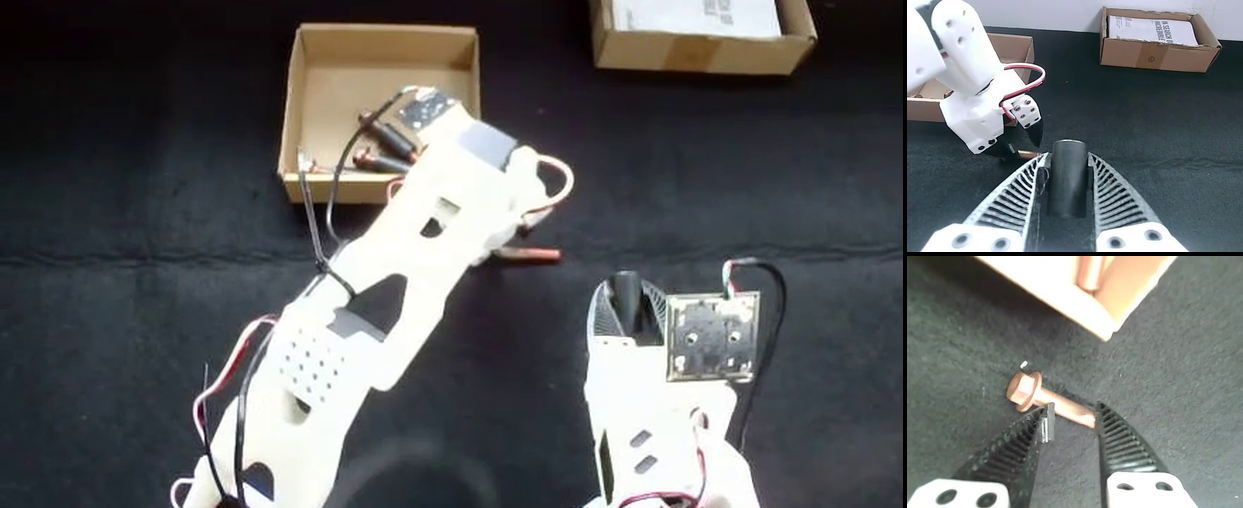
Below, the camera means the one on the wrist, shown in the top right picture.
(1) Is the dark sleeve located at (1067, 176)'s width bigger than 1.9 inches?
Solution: No
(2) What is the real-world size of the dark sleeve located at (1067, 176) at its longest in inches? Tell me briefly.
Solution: Best guess, 1.5 inches.
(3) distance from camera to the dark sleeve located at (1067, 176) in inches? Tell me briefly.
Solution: About 4.8 inches.
